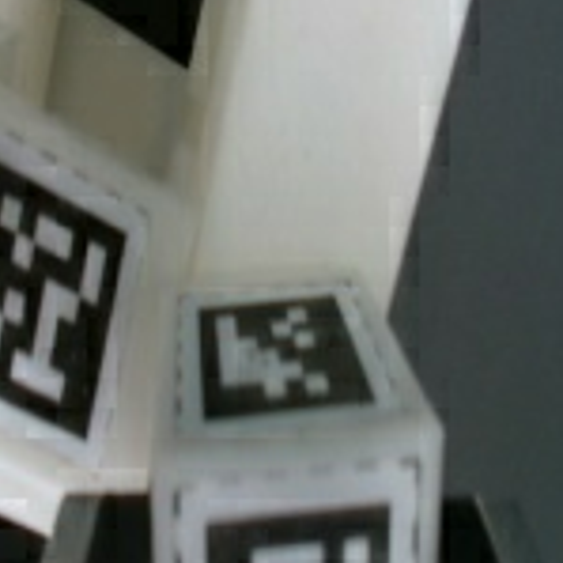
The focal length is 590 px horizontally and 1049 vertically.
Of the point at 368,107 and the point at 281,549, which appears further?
the point at 368,107

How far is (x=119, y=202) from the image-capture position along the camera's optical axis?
84mm

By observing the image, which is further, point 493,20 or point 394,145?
point 493,20

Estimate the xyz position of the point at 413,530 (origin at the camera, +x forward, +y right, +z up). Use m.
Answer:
(0.065, 0.014, -0.015)

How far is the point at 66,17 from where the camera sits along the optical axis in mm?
168

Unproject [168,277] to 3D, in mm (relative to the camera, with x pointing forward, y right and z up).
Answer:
(87, -17, 0)

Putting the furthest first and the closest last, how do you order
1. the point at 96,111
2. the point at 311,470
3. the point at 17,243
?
the point at 96,111 > the point at 17,243 > the point at 311,470

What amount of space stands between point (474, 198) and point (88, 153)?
0.152 m

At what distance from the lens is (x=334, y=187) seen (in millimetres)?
88

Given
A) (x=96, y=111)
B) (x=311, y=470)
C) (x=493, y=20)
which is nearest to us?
(x=311, y=470)

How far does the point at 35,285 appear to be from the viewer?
85 mm

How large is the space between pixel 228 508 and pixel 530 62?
172 mm

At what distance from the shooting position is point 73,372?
8.8 cm

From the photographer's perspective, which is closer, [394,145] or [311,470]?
[311,470]

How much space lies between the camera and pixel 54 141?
8.3 cm

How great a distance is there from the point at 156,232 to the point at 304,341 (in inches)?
1.01

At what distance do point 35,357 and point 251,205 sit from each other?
0.034 m

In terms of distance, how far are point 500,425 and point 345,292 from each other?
15.2cm

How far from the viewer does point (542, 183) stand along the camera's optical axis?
208 mm

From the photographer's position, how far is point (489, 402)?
0.218m

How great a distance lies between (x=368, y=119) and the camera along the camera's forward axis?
8.7 cm

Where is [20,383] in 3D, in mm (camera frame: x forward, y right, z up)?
(87, -39, -9)
